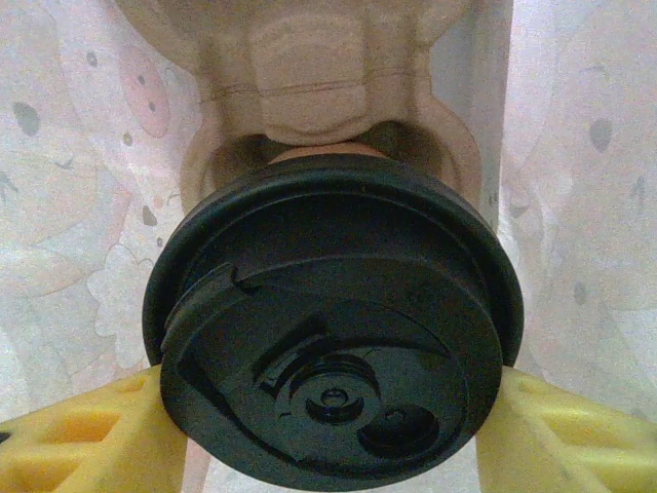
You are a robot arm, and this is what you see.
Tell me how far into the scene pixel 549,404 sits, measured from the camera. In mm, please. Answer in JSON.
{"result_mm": 73}

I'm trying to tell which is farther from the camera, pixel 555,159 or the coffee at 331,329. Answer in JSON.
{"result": "pixel 555,159"}

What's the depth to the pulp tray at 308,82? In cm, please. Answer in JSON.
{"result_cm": 12.3}

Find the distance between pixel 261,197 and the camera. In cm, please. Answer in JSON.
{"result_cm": 7.5}

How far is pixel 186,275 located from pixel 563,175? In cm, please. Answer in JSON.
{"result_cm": 9.7}

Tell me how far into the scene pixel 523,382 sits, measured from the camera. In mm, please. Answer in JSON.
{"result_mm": 82}

